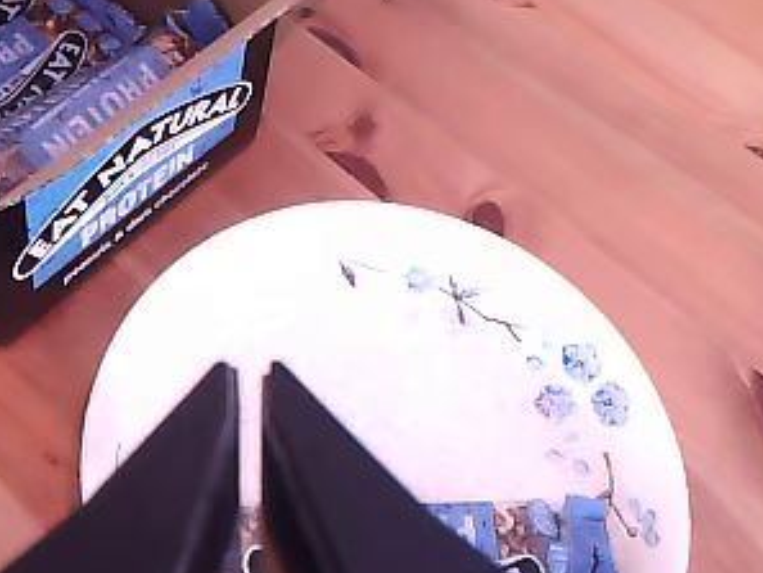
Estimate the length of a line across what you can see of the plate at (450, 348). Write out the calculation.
Real size ≈ 19.0 cm
Edge pixels: (116, 333), (679, 455)
Size in pixels = √((679 − 116)² + (455 − 333)²) = 576 px
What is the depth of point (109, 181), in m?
0.397
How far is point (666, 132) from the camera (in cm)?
50.9
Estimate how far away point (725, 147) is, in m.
0.507
